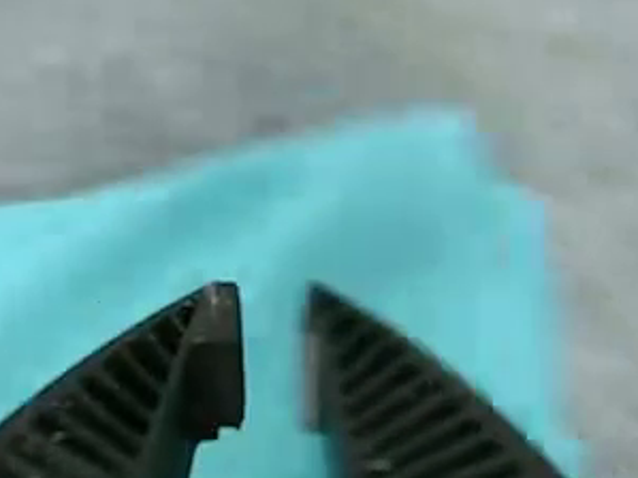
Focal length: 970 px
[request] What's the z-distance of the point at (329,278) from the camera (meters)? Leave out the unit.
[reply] 0.219
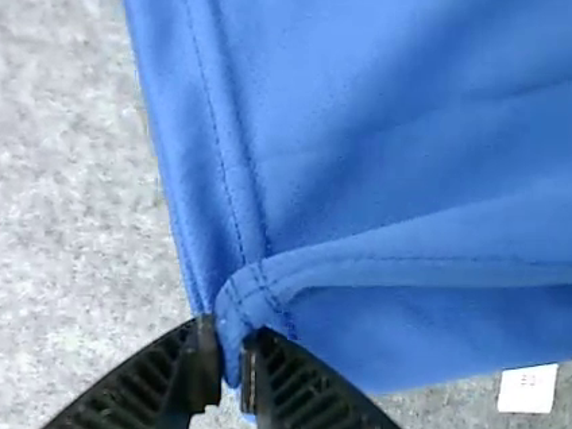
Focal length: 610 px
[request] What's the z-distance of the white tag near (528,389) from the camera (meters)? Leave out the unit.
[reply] 0.164
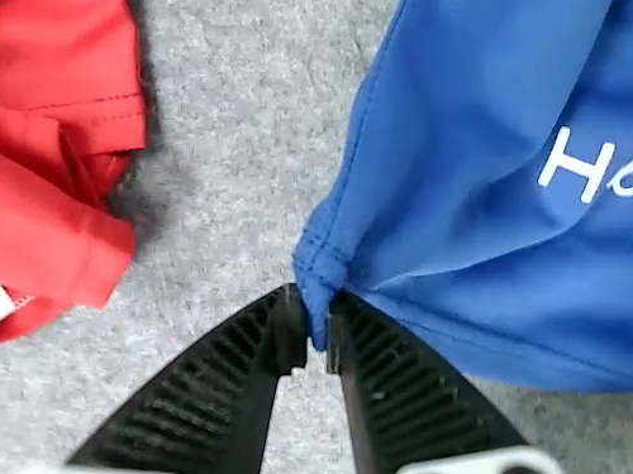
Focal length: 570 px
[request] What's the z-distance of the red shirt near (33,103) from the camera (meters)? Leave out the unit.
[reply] 0.188
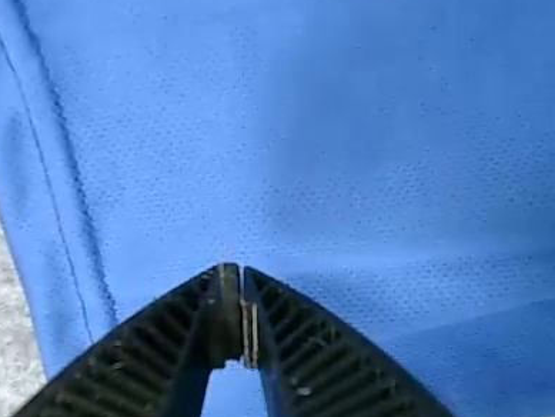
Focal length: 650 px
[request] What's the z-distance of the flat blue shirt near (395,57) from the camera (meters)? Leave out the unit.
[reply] 0.141
